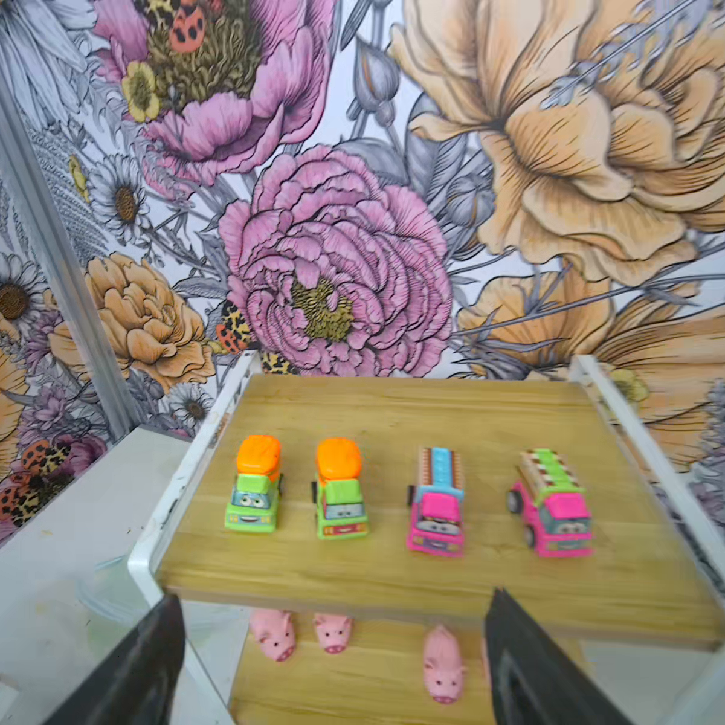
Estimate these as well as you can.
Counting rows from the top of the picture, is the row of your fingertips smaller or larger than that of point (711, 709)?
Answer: Smaller
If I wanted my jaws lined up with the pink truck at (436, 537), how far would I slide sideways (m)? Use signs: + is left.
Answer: -0.06
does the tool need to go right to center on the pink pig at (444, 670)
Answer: Yep
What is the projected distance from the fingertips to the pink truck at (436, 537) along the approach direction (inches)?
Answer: 4
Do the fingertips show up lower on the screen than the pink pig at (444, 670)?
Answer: Nope
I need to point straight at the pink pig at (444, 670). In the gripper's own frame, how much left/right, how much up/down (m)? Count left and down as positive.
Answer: [-0.09, 0.24]
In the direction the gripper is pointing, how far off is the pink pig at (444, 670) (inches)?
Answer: 5
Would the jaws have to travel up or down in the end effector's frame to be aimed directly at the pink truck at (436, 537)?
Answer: down
